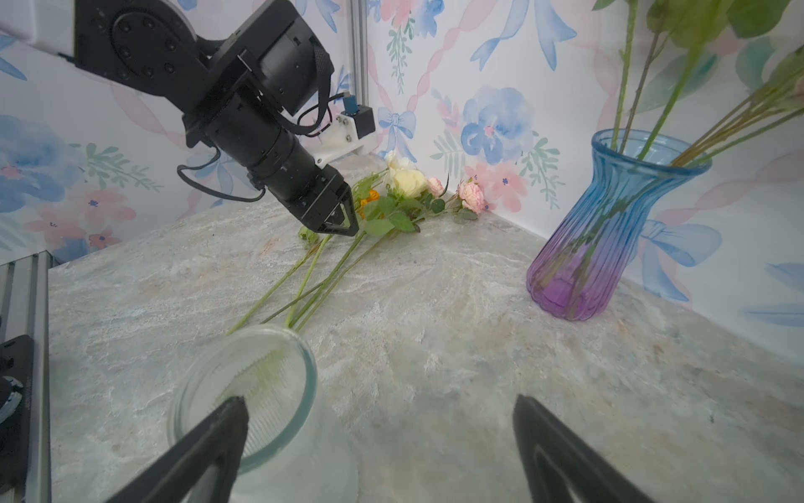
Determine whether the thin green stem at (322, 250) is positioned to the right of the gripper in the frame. no
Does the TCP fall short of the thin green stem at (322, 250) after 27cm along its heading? yes
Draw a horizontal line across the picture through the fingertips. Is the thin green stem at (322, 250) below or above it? above
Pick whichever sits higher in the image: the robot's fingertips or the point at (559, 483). the robot's fingertips
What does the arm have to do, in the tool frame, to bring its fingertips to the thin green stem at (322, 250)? left 9.6cm, down 13.2cm, forward 37.6cm
